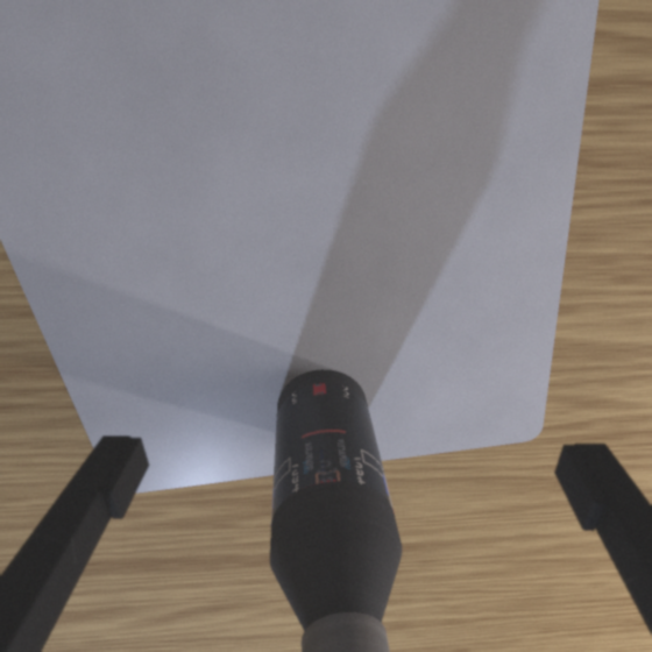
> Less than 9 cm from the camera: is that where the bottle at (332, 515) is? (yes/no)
No.
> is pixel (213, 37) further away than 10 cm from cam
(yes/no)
Yes.
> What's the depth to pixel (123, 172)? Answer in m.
0.212 m.
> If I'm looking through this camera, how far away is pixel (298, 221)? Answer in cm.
22.7 cm.
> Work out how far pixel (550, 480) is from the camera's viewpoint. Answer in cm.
32.1 cm.
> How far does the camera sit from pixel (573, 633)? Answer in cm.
40.9 cm.
